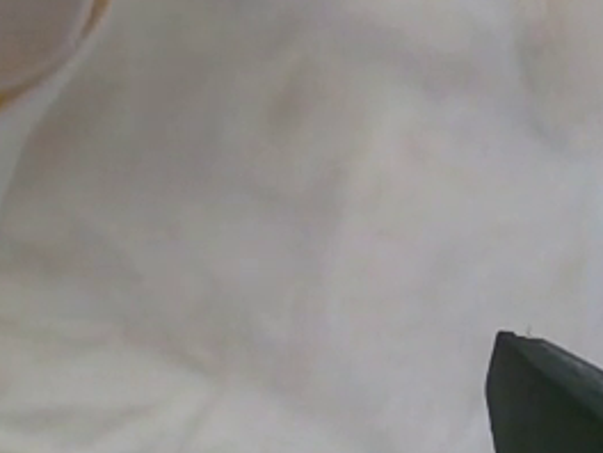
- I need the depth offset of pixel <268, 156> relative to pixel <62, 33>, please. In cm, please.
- around 3.0 cm
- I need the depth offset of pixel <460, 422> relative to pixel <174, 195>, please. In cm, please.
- around 3.8 cm
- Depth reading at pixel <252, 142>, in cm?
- around 19.3 cm
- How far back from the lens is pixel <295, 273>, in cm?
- around 20.4 cm
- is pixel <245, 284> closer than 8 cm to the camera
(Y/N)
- N
